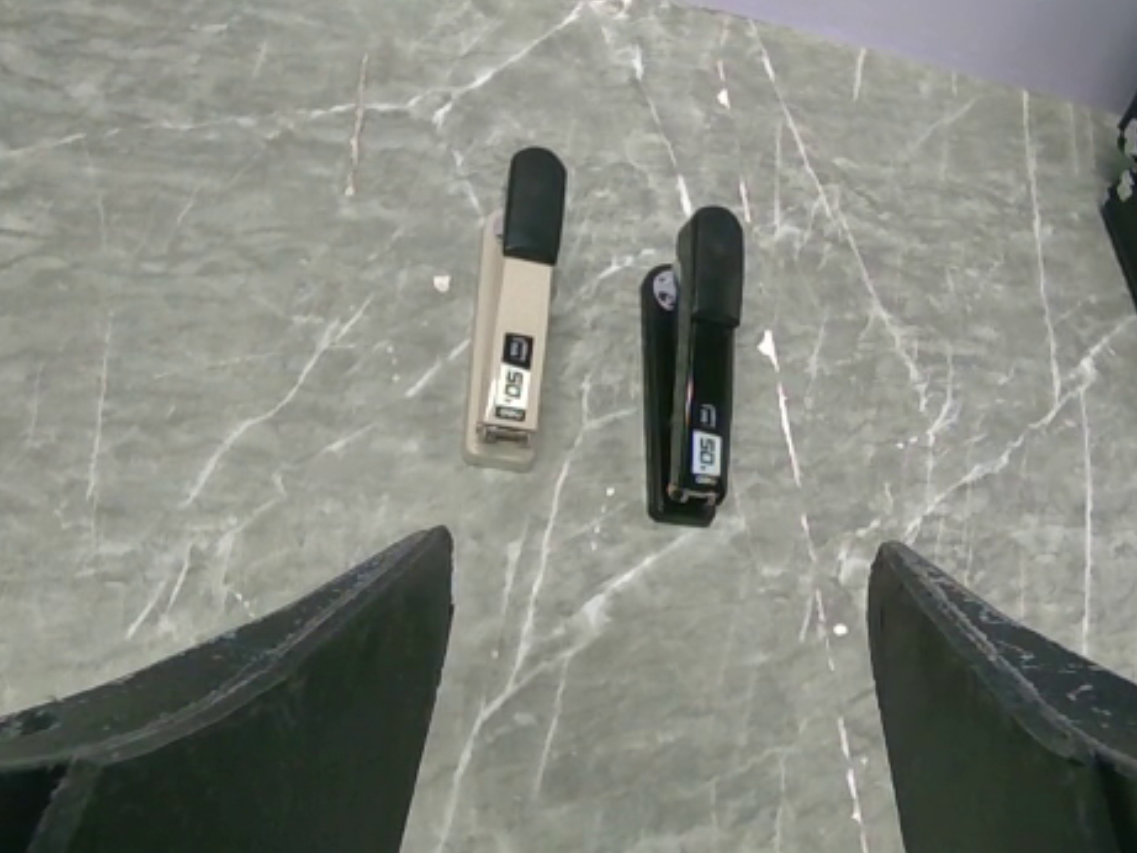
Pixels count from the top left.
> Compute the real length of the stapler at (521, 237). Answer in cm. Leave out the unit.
15.3
